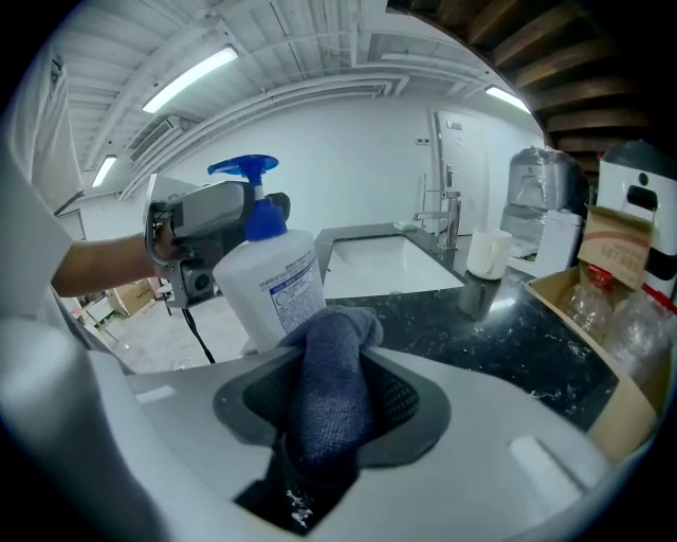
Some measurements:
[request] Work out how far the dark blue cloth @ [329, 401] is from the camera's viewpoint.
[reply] around 0.060m
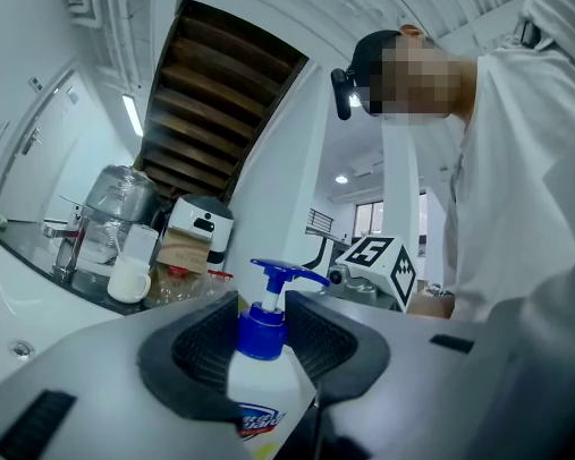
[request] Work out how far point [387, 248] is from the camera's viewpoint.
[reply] around 0.192m
